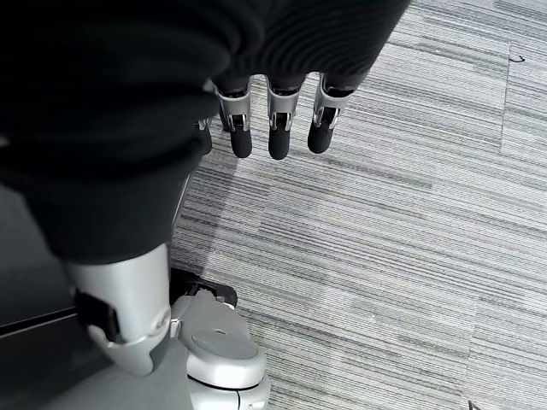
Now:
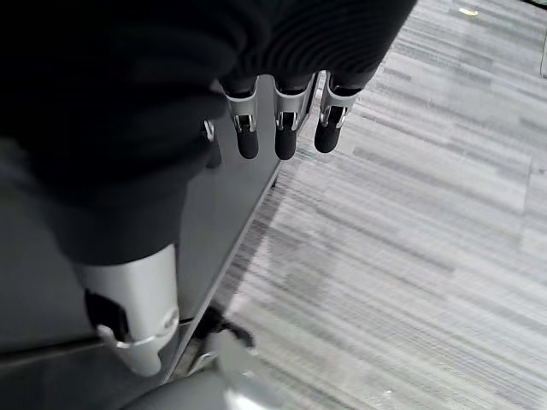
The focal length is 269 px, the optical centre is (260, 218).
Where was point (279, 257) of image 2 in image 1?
[250, 206]
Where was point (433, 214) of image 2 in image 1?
[407, 129]
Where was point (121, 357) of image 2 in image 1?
on the gripper
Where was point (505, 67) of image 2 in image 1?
out of view
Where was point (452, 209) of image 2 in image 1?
[427, 120]
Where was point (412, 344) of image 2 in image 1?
[393, 267]
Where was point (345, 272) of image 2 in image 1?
[320, 208]
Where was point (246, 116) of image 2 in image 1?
on the gripper
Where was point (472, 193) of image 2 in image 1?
[447, 98]
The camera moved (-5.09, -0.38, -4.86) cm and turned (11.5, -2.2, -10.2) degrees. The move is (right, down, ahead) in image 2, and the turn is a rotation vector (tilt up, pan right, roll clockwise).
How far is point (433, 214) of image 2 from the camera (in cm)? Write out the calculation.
Same point in image 1: (407, 129)
Lens distortion: small
Without the rotation = (407, 129) rotated by (-11.5, 2.2, 10.2) degrees = (424, 212)
Disparity in x = 424 - 433 = -9 px, too small to triangulate
Depth by eye ≈ 64.5 cm
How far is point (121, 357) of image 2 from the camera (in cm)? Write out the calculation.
Same point in image 1: it moves with the camera, so can't triangulate
Depth by eye ≈ 9.1 cm
